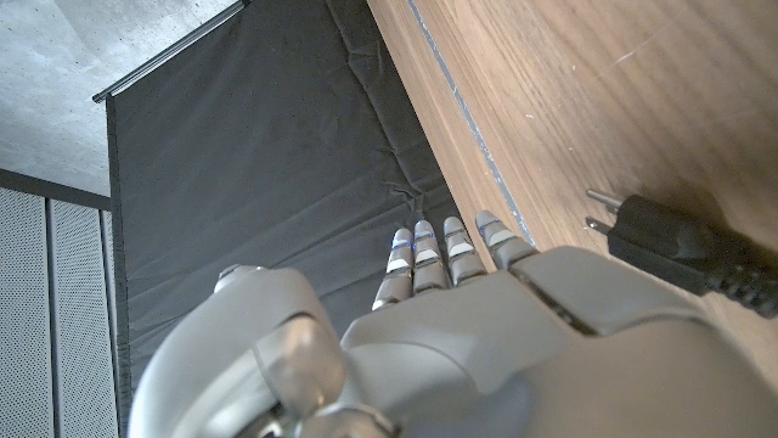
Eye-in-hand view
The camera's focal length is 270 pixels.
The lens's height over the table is 11.1 cm.
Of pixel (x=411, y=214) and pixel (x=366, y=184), pixel (x=366, y=184) is higher.
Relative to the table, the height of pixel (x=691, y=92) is 0.0 cm.
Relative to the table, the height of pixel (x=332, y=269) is 28.7 cm.
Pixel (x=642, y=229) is 1.8 cm above the table.
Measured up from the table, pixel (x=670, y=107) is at 0.0 cm.
